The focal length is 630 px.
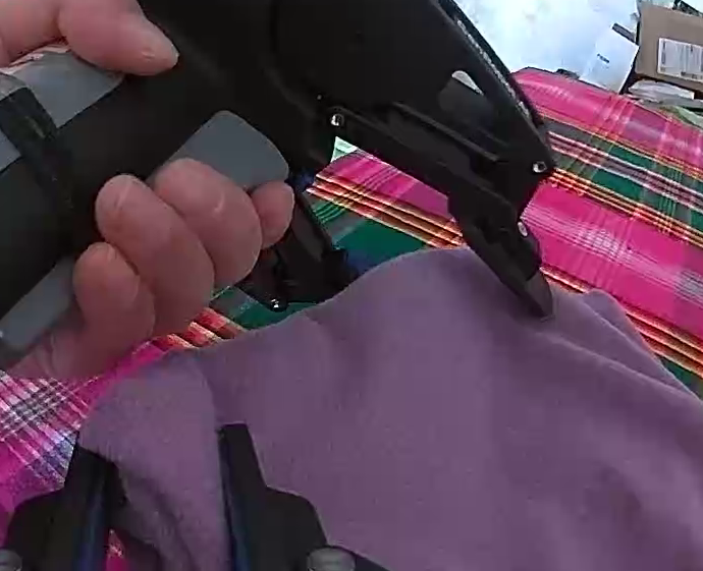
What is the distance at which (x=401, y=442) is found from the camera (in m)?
0.17

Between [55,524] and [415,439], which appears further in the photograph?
[415,439]

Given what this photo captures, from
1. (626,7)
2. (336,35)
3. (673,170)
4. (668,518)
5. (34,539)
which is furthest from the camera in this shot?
(626,7)

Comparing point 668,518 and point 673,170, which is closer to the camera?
point 668,518

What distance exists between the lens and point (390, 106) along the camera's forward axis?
0.515 ft

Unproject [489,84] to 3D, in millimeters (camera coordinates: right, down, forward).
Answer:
(40, -53, 164)

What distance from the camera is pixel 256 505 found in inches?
3.57

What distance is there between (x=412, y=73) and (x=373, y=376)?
0.09 metres

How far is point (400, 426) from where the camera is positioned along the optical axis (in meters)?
0.18

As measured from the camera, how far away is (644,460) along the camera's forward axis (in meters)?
0.19

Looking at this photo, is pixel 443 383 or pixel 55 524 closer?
pixel 55 524

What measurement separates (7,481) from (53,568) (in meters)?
0.13

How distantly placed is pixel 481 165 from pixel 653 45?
125.6 cm

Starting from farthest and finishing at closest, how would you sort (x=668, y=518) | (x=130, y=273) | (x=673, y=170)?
(x=673, y=170) → (x=668, y=518) → (x=130, y=273)

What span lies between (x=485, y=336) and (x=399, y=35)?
11.0 cm

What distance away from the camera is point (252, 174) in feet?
0.42

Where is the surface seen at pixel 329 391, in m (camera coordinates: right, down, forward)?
(-0.006, 0.031, 0.181)

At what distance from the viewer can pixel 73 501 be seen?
0.278 ft

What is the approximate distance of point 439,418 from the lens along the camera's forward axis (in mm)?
184

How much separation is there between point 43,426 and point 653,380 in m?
0.22

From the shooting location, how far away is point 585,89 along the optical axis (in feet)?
2.01

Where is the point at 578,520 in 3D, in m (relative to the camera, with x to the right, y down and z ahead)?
(0.073, 0.069, 0.174)

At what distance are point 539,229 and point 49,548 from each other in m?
0.33
